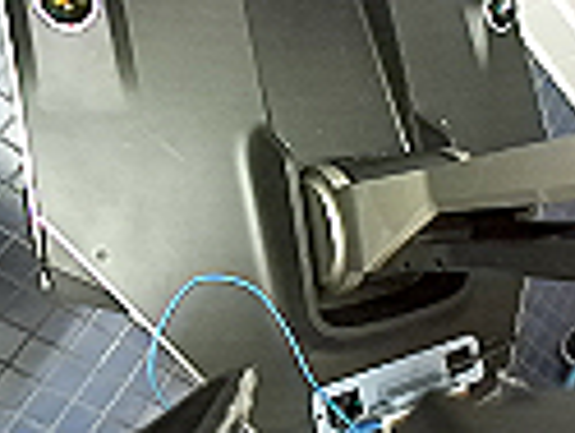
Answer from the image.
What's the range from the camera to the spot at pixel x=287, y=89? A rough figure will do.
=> Approximately 481mm
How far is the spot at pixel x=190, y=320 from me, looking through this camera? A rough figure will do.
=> Approximately 371mm
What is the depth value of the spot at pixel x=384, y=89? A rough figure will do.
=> Approximately 526mm
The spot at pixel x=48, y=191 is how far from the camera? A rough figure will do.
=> Approximately 349mm
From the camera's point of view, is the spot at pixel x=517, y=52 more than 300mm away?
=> Yes
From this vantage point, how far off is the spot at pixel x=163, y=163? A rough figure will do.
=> Approximately 386mm
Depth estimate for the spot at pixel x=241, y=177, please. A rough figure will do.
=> Approximately 408mm
